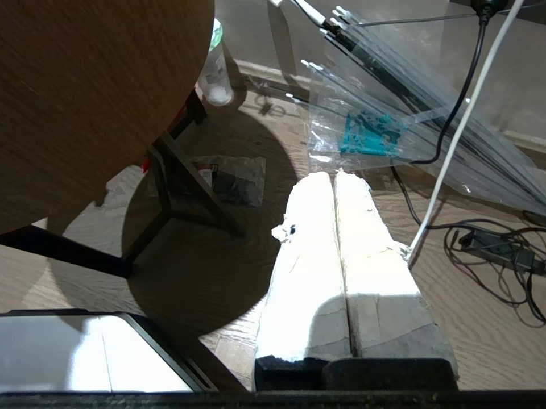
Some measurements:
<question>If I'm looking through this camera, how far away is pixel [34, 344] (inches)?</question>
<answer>About 17in.</answer>
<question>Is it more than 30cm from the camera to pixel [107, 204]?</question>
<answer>Yes.</answer>
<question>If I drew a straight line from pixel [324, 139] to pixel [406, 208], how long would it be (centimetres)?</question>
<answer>Looks like 22cm.</answer>
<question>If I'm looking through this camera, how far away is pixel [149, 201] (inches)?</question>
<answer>I'd say 30in.</answer>
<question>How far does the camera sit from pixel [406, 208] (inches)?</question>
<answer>It's roughly 27in from the lens.</answer>
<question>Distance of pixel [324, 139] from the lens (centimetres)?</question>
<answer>61cm.</answer>
